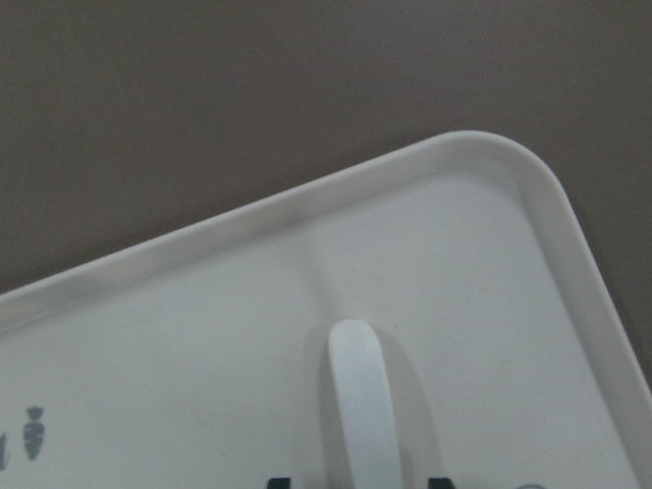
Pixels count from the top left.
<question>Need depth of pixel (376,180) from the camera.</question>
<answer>The camera is separated from pixel (376,180) by 16.8 centimeters.</answer>
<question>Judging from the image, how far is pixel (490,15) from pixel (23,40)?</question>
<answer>distance from pixel (490,15) to pixel (23,40) is roughly 17.3 centimeters</answer>
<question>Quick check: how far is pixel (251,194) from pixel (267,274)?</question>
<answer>A straight line from pixel (251,194) to pixel (267,274) would be 2.9 centimeters long.</answer>
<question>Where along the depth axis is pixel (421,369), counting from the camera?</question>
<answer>Looking through the camera, pixel (421,369) is about 16.4 centimeters away.</answer>
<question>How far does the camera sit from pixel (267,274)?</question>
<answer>Pixel (267,274) has a depth from the camera of 16.5 centimeters.</answer>
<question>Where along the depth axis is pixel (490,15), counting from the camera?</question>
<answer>The camera sees pixel (490,15) at a depth of 17.9 centimeters.</answer>
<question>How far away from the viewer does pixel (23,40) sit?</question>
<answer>The z-distance from the camera to pixel (23,40) is 17.1 centimeters.</answer>
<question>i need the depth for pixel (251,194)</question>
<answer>Along the camera's viewing axis, pixel (251,194) is 16.9 centimeters out.</answer>
